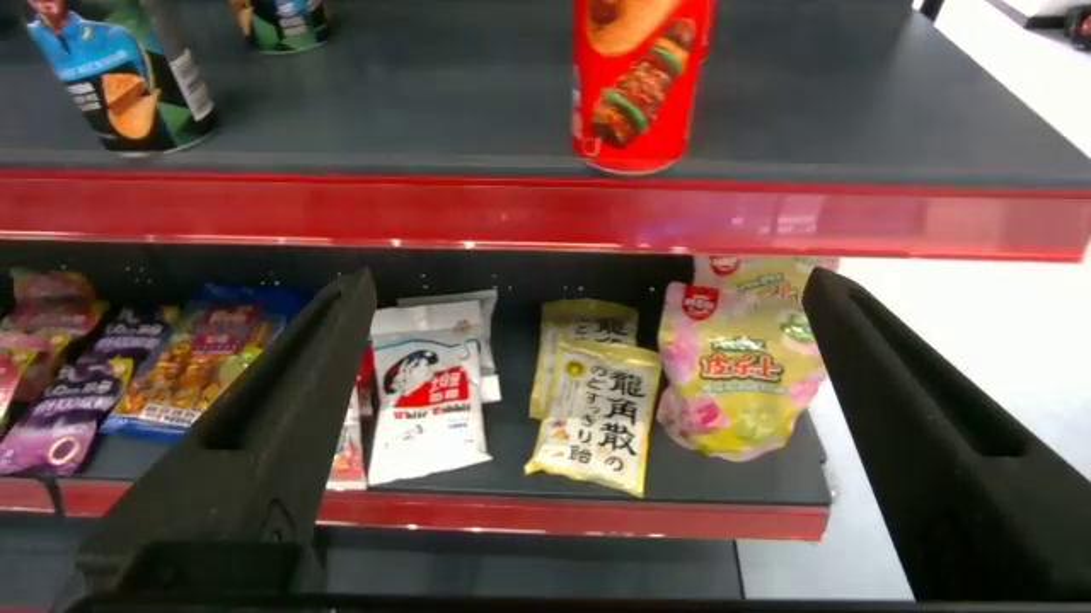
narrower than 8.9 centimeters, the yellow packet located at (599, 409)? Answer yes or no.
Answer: no
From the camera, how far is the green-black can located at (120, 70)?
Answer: Maybe 28.8 centimeters.
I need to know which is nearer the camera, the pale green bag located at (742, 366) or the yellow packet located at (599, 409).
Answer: Pretty sure it's the pale green bag.
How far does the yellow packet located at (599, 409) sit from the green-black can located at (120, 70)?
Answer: It's about 51.4 centimeters.
